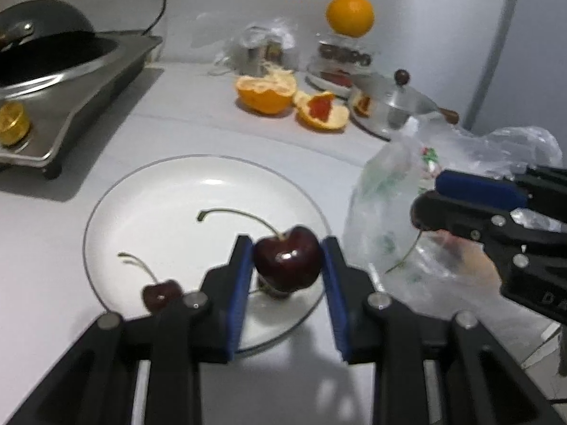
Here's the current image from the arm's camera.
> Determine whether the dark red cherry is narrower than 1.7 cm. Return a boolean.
false
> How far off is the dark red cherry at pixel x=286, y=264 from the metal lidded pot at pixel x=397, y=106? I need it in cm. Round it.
38 cm
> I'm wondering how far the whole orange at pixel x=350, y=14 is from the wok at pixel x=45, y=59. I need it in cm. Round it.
51 cm
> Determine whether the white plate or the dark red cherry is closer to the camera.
the dark red cherry
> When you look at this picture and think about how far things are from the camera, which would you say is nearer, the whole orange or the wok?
the wok
